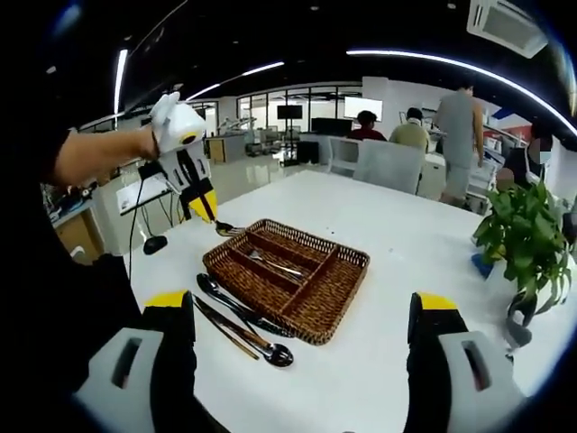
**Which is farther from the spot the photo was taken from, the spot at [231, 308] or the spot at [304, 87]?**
The spot at [304, 87]

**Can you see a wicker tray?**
Yes

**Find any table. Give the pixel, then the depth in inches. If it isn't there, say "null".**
[406, 225], 26.2 in

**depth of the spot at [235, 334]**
11.8 in

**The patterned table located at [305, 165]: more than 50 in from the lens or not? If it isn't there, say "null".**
null

